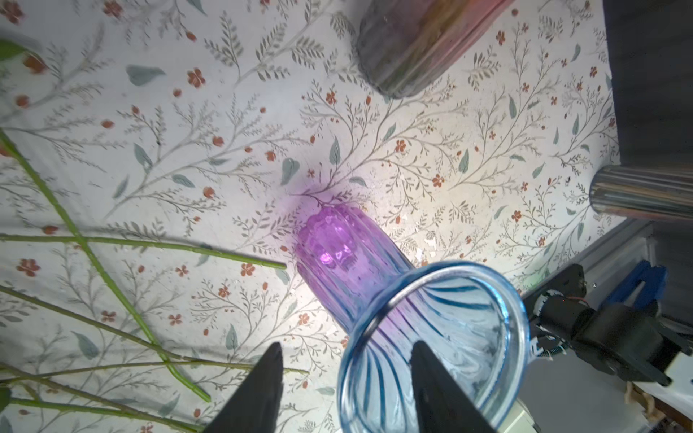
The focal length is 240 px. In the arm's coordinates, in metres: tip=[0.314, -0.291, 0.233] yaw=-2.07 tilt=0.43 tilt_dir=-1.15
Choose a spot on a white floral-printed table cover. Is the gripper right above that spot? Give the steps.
White floral-printed table cover: pixel (198, 119)
Spot straight below the gripper: (341, 348)
Gap right in the picture: about -0.098 m
Gap up in the picture: about 0.126 m
Picture right, in the arm's axes = (cos(yaw), sin(yaw)) = (cos(-2.07), sin(-2.07)) = (-0.479, -0.878)
Picture up, in the arm's axes = (-sin(yaw), cos(yaw)) = (0.878, -0.479)
Move = gap right * picture right + gap up * picture up = -0.098 * (-0.479, -0.878) + 0.126 * (0.878, -0.479) = (0.158, 0.026) m
Target = tip + move = (0.314, -0.291) + (0.158, 0.026) = (0.472, -0.265) m
Distance to move = sqrt(0.158^2 + 0.026^2) = 0.160 m
Lined up (within 0.02 m)? 0.160 >= 0.02, so no
